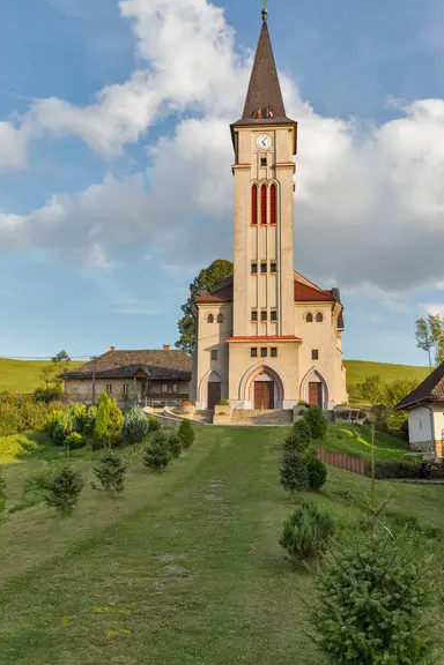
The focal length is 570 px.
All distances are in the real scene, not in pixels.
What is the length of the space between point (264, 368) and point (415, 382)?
23.8 meters

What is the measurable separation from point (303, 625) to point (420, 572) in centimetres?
306

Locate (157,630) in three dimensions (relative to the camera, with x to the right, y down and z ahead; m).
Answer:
(-0.90, 4.19, 7.97)

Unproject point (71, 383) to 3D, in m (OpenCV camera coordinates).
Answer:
(-16.02, 5.46, 60.13)

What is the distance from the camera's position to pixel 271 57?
172ft

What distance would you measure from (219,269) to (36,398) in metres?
24.7

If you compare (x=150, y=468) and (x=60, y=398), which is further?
(x=60, y=398)

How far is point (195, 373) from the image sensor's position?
48.5 meters

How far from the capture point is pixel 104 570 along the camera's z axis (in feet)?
34.5

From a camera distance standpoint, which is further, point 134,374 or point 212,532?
point 134,374

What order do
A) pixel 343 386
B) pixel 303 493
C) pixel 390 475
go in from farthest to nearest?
pixel 343 386, pixel 390 475, pixel 303 493

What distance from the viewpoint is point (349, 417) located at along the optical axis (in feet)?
140

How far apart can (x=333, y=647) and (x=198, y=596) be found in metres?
4.00

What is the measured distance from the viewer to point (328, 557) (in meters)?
6.43

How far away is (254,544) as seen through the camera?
491 inches

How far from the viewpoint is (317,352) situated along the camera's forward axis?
46089mm

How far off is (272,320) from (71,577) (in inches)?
1449

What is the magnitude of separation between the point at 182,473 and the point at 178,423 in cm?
1700

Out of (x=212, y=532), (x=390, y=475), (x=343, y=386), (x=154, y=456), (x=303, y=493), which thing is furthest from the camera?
(x=343, y=386)

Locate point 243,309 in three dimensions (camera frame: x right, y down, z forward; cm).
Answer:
(174, -183, 4602)

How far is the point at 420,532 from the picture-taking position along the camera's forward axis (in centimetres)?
1601

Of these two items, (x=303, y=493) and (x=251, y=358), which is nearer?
(x=303, y=493)

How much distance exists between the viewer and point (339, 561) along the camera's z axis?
245 inches
